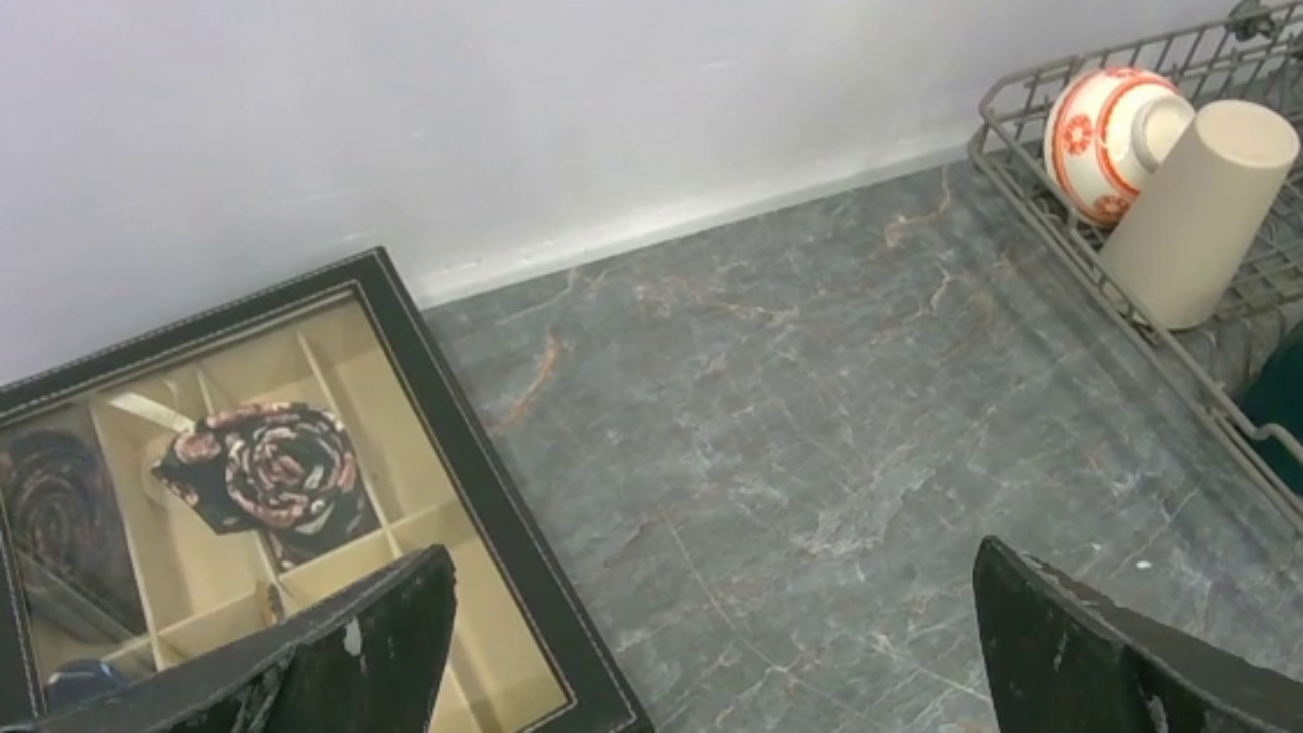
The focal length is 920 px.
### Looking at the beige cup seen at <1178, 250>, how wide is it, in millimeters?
Measured across, the beige cup seen at <1178, 250> comes to 70mm.

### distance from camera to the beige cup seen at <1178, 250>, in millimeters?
In this image, the depth of the beige cup seen at <1178, 250> is roughly 570mm.

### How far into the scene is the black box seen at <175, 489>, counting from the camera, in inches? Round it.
The range from the camera to the black box seen at <175, 489> is 18in.

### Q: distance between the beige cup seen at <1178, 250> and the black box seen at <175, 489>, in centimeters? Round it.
As the crow flies, the beige cup seen at <1178, 250> to the black box seen at <175, 489> is 59cm.

